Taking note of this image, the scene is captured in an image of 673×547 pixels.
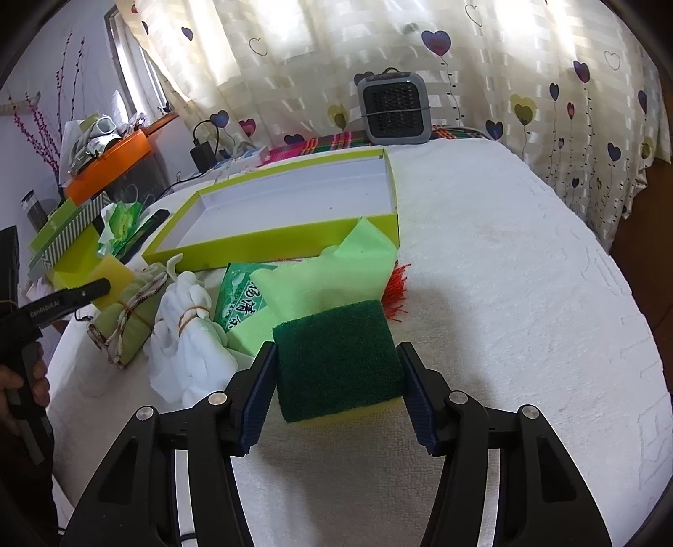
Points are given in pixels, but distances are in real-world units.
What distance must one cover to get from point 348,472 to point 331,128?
610 mm

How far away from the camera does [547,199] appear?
20.8 cm

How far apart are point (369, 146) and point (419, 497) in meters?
0.493

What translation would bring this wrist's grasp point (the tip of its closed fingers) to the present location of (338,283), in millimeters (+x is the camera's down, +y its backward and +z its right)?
(-36, -35, 1)

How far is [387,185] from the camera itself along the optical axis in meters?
0.271

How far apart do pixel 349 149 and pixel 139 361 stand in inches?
17.22

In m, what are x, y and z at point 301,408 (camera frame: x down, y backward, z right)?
(0.051, -0.096, -0.014)

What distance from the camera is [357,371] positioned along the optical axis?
0.101 metres

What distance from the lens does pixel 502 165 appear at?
271 millimetres

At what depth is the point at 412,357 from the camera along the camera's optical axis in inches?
3.95

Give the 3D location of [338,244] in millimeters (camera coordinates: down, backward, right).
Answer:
(-29, -200, 3)

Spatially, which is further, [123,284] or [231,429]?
[123,284]

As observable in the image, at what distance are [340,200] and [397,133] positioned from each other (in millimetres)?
219

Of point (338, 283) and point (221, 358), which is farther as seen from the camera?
point (338, 283)

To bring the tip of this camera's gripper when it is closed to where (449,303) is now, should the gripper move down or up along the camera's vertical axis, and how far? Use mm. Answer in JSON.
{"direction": "up", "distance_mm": 23}

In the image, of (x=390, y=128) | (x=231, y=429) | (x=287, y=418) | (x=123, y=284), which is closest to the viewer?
(x=231, y=429)

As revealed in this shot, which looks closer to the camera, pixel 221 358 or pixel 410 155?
pixel 221 358

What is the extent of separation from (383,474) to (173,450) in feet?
0.304

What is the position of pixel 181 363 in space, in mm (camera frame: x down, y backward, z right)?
(50, -134, -94)

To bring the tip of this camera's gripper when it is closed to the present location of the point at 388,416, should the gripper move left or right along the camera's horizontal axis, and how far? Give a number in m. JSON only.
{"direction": "right", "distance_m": 0.027}

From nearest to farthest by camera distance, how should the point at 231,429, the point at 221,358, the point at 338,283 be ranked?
1. the point at 231,429
2. the point at 221,358
3. the point at 338,283

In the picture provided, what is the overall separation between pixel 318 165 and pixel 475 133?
38.0cm

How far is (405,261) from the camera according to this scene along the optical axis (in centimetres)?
19.1

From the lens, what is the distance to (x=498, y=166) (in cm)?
27.0

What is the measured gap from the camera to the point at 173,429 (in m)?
0.062

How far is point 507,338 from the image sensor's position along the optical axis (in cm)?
12.8

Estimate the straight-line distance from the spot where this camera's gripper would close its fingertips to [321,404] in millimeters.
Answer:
36
